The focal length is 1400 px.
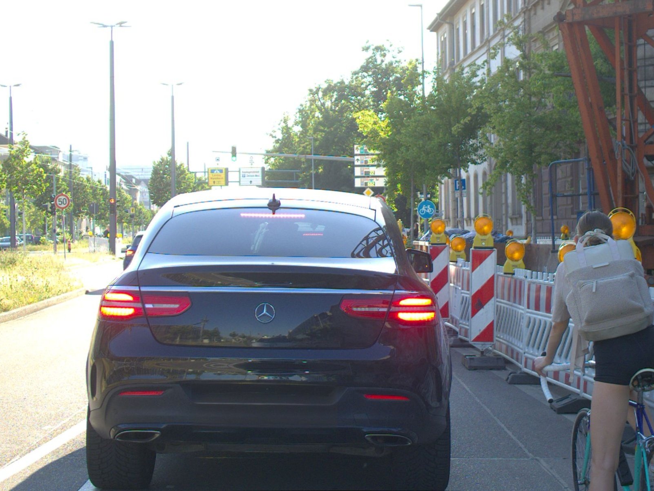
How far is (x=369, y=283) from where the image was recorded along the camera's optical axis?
7.06 m

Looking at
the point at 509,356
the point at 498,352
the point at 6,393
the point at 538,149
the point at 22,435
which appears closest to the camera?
the point at 22,435

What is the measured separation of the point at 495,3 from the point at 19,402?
51755 mm

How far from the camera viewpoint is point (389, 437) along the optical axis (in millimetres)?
7051

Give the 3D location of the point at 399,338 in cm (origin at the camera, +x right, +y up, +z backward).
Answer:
(37, -46, -706)

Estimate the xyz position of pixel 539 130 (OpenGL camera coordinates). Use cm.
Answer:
(464, 249, -3055)

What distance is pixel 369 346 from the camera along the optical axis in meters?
7.00

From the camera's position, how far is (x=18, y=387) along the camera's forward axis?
1292 centimetres

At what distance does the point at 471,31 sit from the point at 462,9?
3.75 feet

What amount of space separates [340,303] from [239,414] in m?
0.75

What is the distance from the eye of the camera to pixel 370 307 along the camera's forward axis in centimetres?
707

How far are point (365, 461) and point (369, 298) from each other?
1.25m

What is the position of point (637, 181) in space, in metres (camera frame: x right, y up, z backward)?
(3.53, 0.73, -15.90)

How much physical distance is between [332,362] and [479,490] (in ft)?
5.97

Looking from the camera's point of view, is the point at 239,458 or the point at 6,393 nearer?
the point at 239,458

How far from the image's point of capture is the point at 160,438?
700 cm

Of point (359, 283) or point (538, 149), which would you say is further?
point (538, 149)

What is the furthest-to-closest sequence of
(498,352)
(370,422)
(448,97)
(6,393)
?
(448,97) > (498,352) > (6,393) > (370,422)

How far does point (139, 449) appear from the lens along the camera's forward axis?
23.3 feet

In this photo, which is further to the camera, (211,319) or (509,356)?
(509,356)

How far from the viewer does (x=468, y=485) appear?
839 cm

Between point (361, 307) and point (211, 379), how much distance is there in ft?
2.76

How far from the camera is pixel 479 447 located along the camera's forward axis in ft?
32.3
